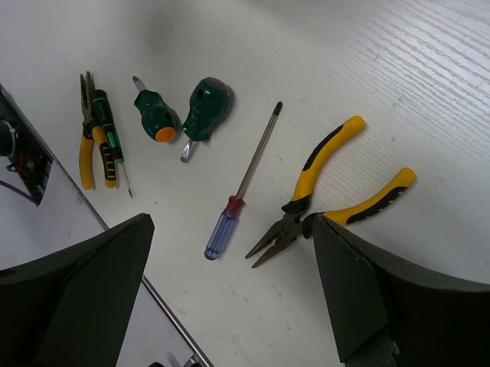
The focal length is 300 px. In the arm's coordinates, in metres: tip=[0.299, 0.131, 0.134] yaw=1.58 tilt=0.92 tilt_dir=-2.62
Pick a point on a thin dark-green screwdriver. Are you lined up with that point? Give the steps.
Thin dark-green screwdriver: at (101, 106)
Going straight down, the gripper lands at: (317, 193)
Error right in the picture ≈ -0.287 m
Error up in the picture ≈ 0.093 m
Picture right, in the arm's axes = (cos(yaw), sin(yaw)) = (cos(1.58), sin(1.58)) = (-0.009, 1.000)
Picture up, in the arm's axes = (-sin(yaw), cos(yaw)) = (-1.000, -0.009)
Move = error right · picture right + error up · picture up = -0.287 · (-0.009, 1.000) + 0.093 · (-1.000, -0.009) = (-0.090, -0.288) m
Goal = tip + move = (0.299, 0.131) + (-0.090, -0.288) = (0.209, -0.157) m
Length of the move = √((-0.090)² + (-0.288)²) = 0.302 m
Lined up (within 0.02 m)? 0.302 ≥ 0.02, so no
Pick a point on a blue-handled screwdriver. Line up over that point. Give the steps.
Blue-handled screwdriver: at (227, 223)
Going straight down, the gripper lands at: (317, 193)
Error right in the picture ≈ -0.088 m
Error up in the picture ≈ -0.036 m
Picture right, in the arm's axes = (cos(yaw), sin(yaw)) = (cos(1.58), sin(1.58)) = (-0.009, 1.000)
Picture up, in the arm's axes = (-sin(yaw), cos(yaw)) = (-1.000, -0.009)
Move = error right · picture right + error up · picture up = -0.088 · (-0.009, 1.000) + (-0.036) · (-1.000, -0.009) = (0.037, -0.088) m
Goal = tip + move = (0.299, 0.131) + (0.037, -0.088) = (0.336, 0.043) m
Length of the move = √(0.037² + (-0.088)²) = 0.095 m
Already lined up (within 0.02 m)? 0.095 ≥ 0.02, so no
